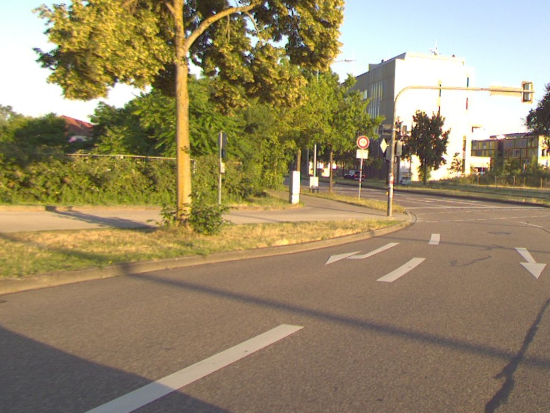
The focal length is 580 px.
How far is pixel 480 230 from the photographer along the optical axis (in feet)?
57.0

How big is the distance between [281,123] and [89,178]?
41.4 feet

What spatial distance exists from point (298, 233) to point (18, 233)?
19.4 ft

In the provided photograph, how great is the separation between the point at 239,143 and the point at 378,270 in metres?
20.7

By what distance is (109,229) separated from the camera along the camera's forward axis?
46.8ft

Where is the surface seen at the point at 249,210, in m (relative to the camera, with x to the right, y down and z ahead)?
(-0.85, 0.14, 21.69)

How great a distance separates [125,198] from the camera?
22.3 meters

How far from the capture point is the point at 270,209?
75.1 ft

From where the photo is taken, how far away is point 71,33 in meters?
9.75

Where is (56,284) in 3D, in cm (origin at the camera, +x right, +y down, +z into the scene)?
(-283, 97, 825)

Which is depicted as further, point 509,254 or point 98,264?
point 509,254

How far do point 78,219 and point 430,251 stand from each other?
9.08 metres

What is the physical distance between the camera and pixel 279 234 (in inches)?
541

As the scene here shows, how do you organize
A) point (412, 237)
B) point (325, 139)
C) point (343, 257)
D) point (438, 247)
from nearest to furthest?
1. point (343, 257)
2. point (438, 247)
3. point (412, 237)
4. point (325, 139)

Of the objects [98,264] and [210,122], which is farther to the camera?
[210,122]

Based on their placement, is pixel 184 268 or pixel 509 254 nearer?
pixel 184 268

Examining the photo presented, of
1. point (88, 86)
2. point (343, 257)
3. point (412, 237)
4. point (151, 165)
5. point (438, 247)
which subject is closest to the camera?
point (88, 86)

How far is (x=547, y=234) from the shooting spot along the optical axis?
15754 millimetres

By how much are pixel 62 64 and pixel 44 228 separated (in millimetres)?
4389

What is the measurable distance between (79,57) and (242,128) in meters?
20.9

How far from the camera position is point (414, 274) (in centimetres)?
880

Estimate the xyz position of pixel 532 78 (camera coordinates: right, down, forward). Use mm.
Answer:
(11770, -5636, 24976)

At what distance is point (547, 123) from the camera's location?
172ft
